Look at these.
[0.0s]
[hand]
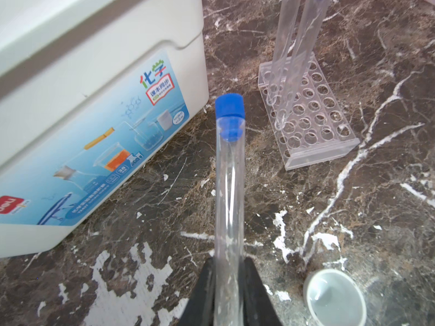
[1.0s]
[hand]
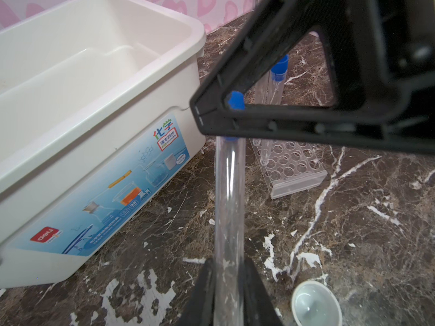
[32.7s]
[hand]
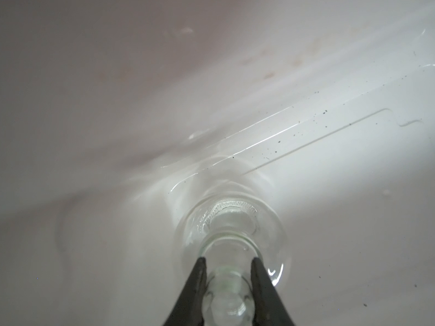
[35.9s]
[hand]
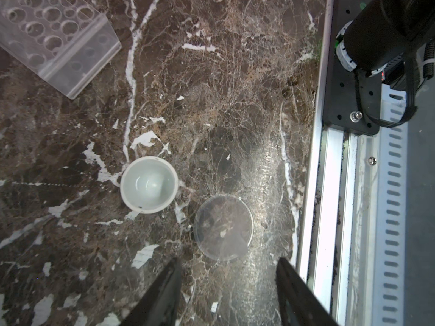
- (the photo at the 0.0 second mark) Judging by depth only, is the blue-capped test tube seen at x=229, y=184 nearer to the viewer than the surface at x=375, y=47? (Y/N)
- Y
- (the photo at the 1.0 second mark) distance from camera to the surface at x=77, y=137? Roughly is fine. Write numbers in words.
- Fifteen centimetres
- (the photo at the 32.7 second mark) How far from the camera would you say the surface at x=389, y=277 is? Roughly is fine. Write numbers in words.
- Seventeen centimetres
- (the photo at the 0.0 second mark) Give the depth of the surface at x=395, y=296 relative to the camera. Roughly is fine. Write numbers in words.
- Seventeen centimetres
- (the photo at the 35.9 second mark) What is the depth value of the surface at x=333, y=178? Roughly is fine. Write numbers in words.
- Twenty-one centimetres
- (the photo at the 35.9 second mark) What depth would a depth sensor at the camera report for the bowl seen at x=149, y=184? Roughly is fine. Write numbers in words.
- Seventeen centimetres
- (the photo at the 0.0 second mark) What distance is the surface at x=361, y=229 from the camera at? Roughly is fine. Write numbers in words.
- Nineteen centimetres
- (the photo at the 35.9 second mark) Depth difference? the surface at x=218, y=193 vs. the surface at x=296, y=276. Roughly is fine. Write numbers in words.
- Twelve centimetres
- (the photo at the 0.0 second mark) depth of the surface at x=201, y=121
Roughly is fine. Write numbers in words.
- Twenty-seven centimetres
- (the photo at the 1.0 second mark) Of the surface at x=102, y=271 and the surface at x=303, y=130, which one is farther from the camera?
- The surface at x=102, y=271
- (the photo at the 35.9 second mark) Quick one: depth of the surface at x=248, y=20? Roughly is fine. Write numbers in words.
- Twenty-three centimetres
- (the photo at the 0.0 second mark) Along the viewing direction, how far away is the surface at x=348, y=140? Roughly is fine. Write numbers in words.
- Nineteen centimetres
